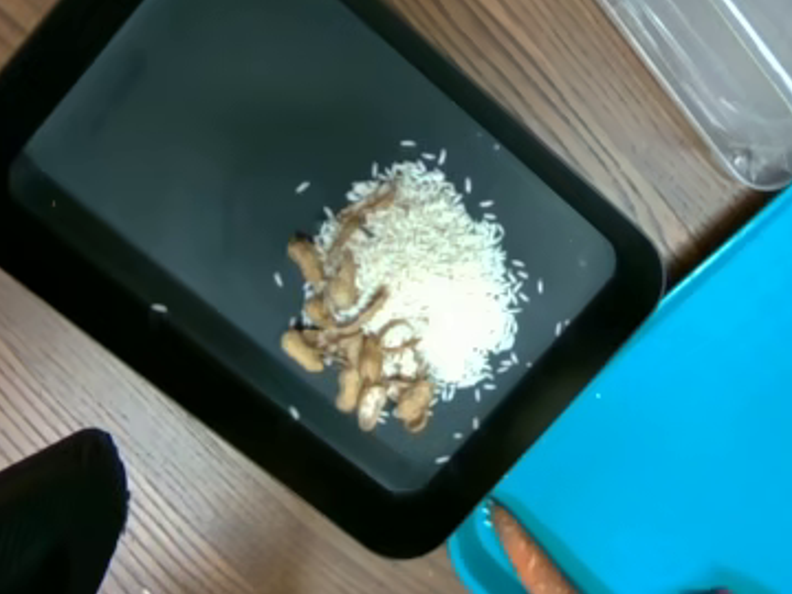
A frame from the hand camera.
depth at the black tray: 32.4cm
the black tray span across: 27.0cm
